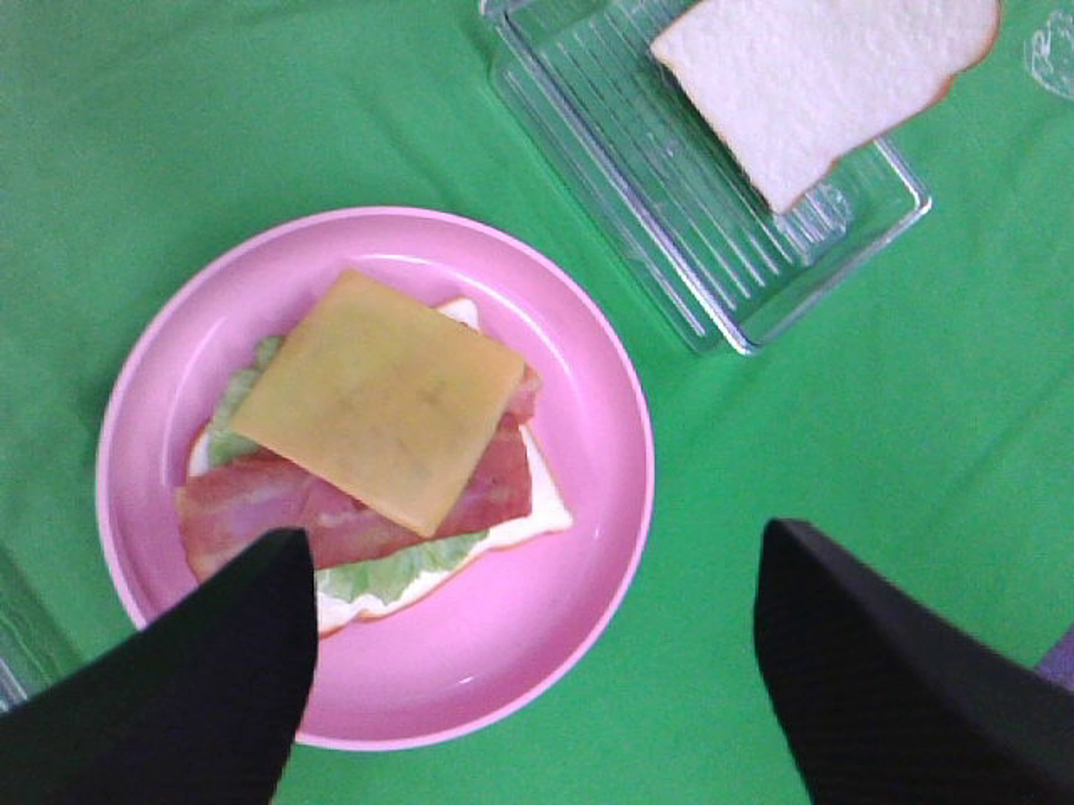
For a two-finger grasp, how wide is the thin yellow cheese square in centimetres? Number only.
Answer:
8.7
distance from camera to the sandwich at [375, 431] in centimetres? Number only.
Answer:
31.5
Not the pixel distance, the real one: how far is the thin yellow cheese square at [381, 394] from the round pink plate at [427, 675] in centimetres? Number only.
Answer:
11.2
